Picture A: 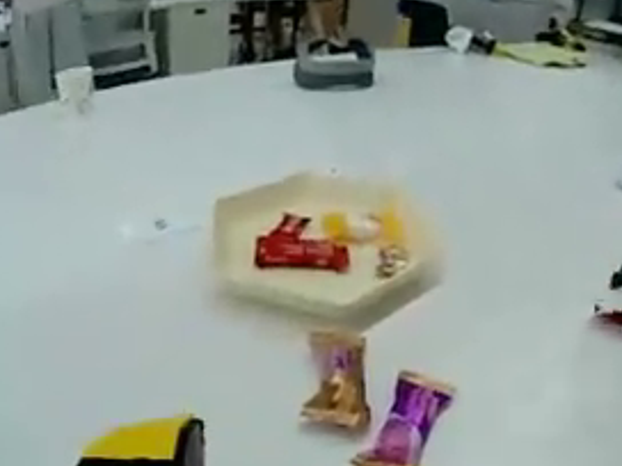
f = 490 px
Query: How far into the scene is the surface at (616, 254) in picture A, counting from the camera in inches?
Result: I'd say 17.4 in.
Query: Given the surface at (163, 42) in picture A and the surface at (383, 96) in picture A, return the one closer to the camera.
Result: Looks like the surface at (383, 96) in picture A.
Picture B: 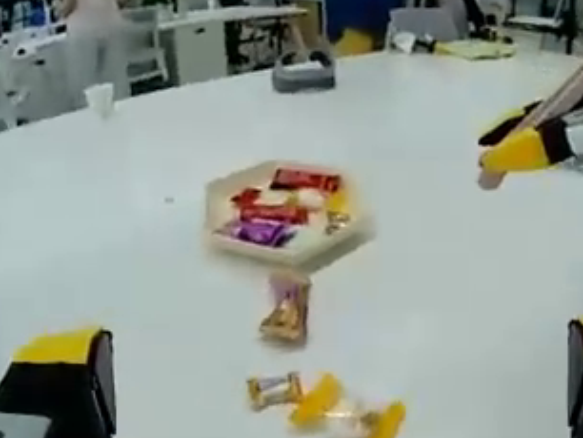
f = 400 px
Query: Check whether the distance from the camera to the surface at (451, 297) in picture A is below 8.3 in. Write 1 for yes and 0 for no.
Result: 0
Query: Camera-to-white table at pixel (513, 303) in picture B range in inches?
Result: I'd estimate 14.1 in.
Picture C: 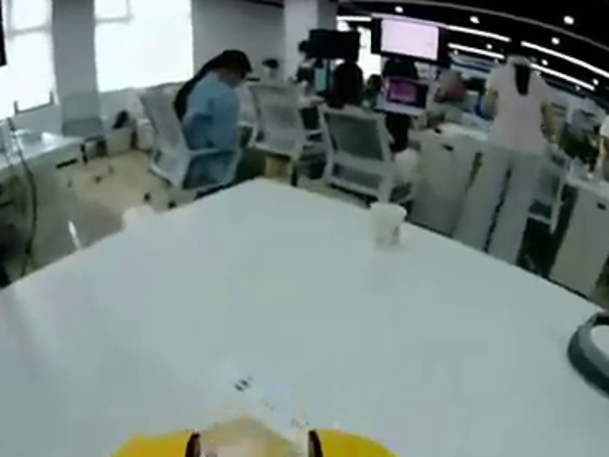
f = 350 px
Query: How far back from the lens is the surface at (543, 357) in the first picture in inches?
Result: 13.0 in, roughly.
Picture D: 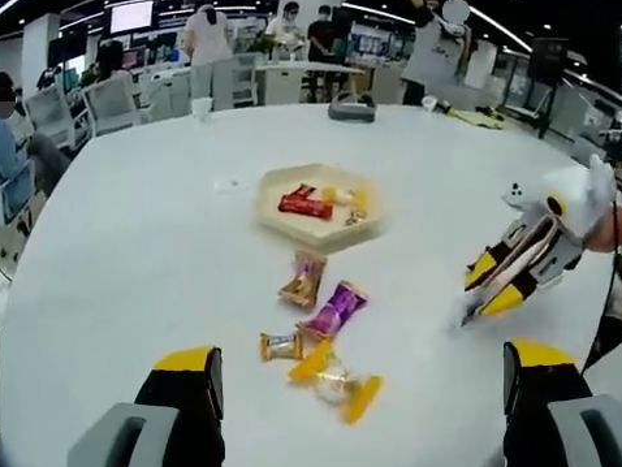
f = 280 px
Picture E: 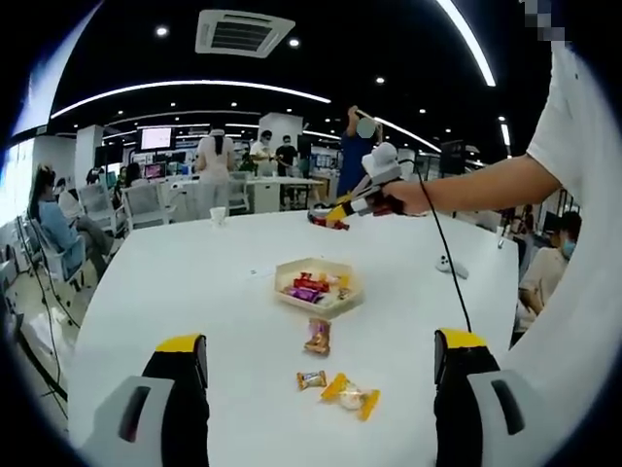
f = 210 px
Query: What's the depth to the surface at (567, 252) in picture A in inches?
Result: It's roughly 17.7 in from the lens.
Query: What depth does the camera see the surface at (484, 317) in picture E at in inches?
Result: Somewhere near 14.4 in.
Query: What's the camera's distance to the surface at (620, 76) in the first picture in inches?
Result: 50.8 in from the camera.
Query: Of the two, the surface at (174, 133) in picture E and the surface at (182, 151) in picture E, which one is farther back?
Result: The surface at (182, 151) in picture E is farther.
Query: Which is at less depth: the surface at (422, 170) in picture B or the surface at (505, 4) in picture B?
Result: The surface at (422, 170) in picture B is closer.
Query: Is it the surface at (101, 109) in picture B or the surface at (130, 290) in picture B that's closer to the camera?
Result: Pretty sure it's the surface at (130, 290) in picture B.
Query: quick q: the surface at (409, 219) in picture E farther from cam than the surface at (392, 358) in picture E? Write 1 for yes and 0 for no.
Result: 1
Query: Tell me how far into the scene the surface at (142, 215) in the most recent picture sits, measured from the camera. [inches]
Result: Roughly 58.9 in.
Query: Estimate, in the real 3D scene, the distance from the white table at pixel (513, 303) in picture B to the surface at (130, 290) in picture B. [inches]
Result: About 15.5 in.
